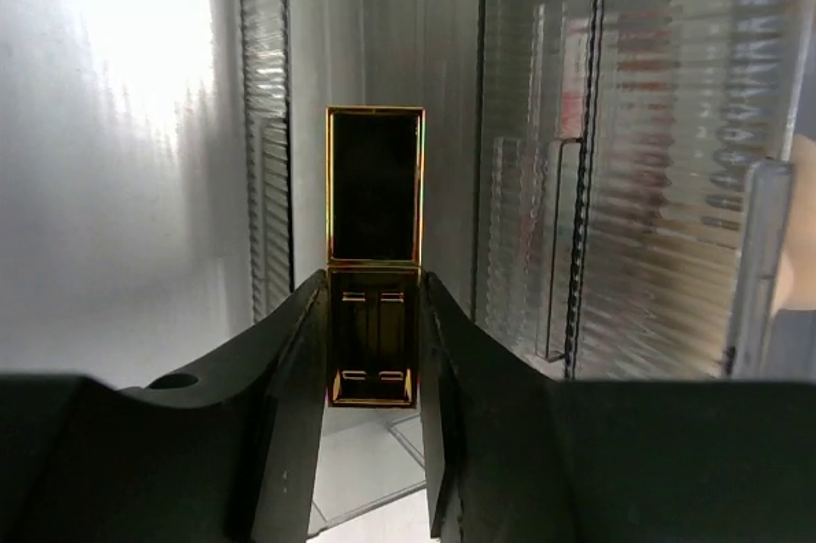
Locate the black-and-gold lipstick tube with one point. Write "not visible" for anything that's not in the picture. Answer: x=375, y=187
